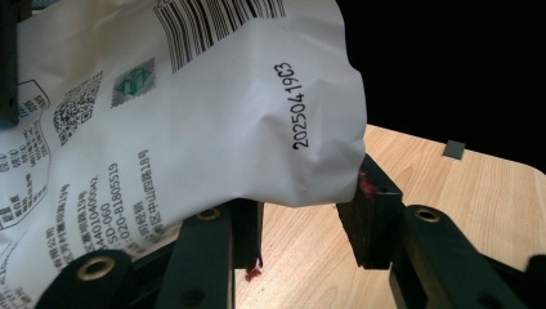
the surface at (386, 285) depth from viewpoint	20.6 centimetres
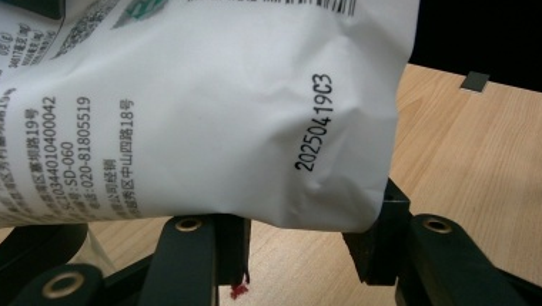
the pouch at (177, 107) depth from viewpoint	6.2 centimetres
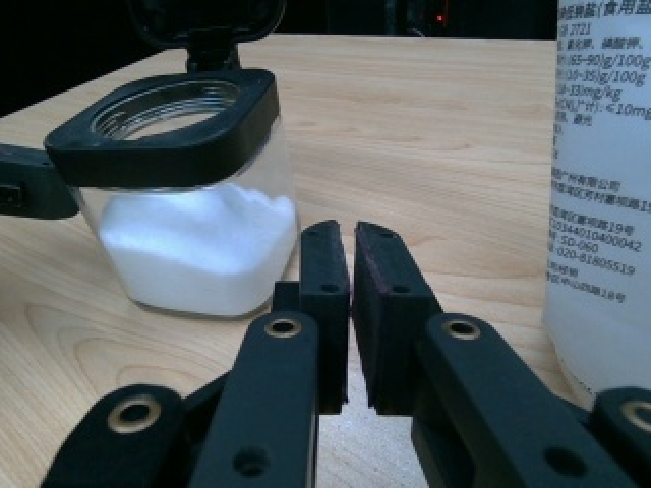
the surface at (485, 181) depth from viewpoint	24.8 centimetres
